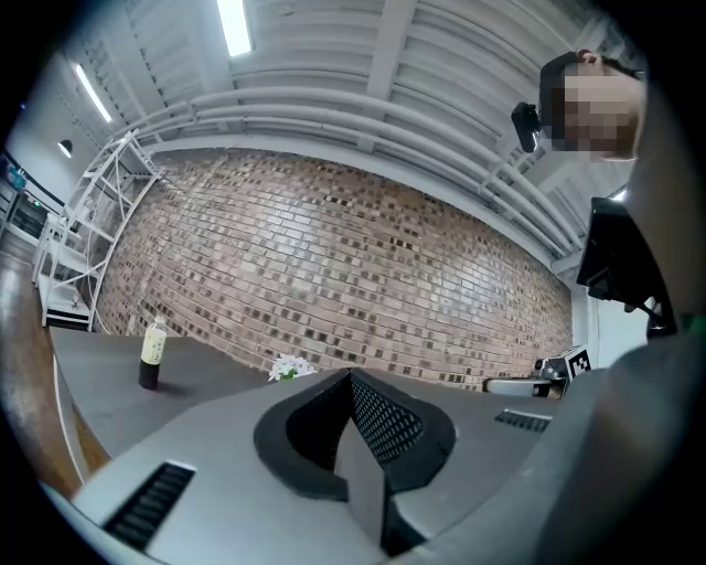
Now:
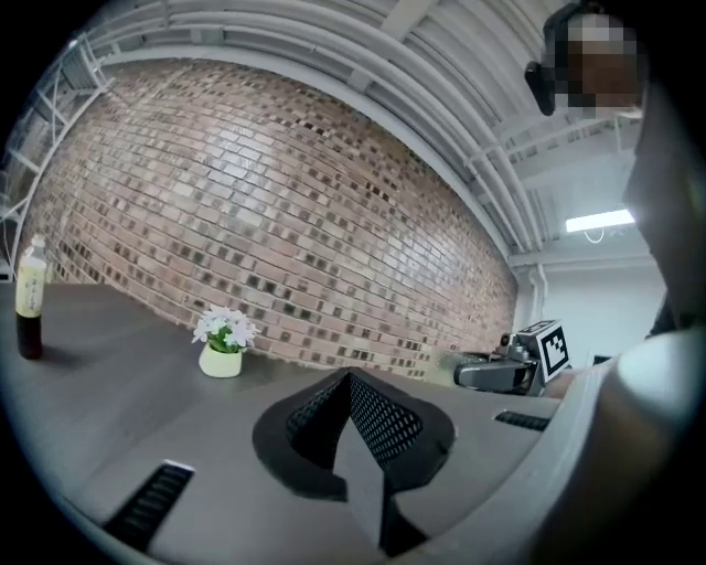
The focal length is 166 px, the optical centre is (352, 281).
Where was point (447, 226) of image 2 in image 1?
[475, 256]
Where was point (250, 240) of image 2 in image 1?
[305, 302]
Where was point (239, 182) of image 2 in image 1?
[290, 258]
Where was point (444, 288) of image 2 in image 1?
[482, 317]
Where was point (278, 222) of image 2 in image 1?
[324, 285]
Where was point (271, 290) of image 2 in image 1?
[324, 339]
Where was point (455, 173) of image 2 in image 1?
[474, 198]
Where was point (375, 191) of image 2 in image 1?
[399, 243]
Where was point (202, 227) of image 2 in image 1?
[267, 295]
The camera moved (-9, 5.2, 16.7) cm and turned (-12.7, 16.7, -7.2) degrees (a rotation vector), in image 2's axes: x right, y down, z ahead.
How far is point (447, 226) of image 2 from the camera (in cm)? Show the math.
Same point in image 1: (475, 256)
Lens distortion: too large to triangulate
Estimated depth ≈ 120.0 cm
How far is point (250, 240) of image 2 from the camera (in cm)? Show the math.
Same point in image 1: (305, 302)
Lens distortion: too large to triangulate
Estimated depth ≈ 63.7 cm
